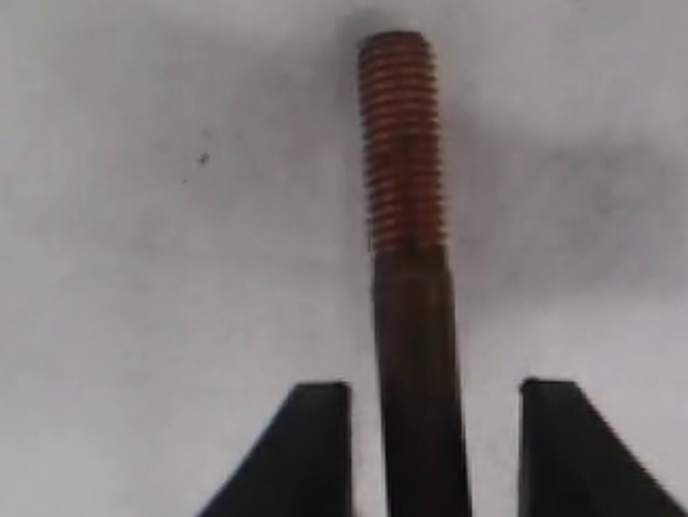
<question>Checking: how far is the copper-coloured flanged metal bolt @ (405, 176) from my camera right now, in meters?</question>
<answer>From the lens, the copper-coloured flanged metal bolt @ (405, 176) is about 0.120 meters away.</answer>
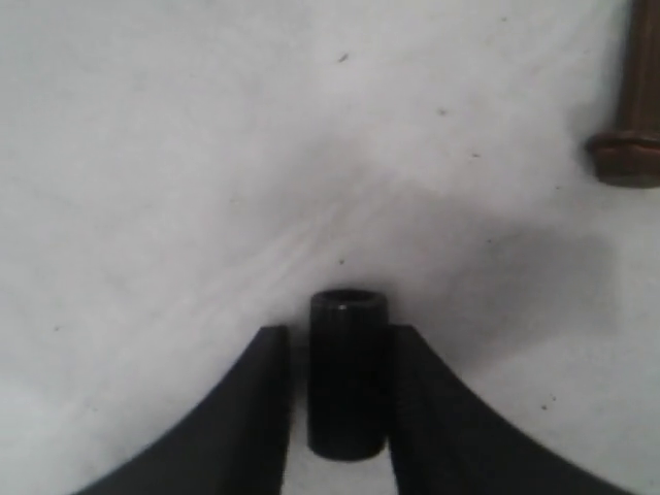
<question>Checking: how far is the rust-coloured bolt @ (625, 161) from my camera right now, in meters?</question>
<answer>From the lens, the rust-coloured bolt @ (625, 161) is about 0.112 meters away.</answer>
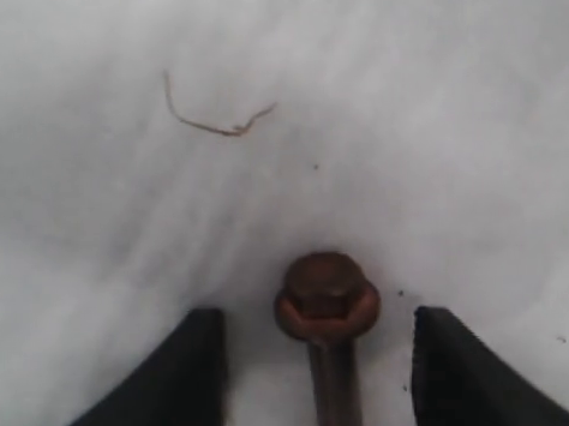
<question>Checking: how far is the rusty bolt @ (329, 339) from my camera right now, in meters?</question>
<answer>From the lens, the rusty bolt @ (329, 339) is about 0.114 meters away.</answer>
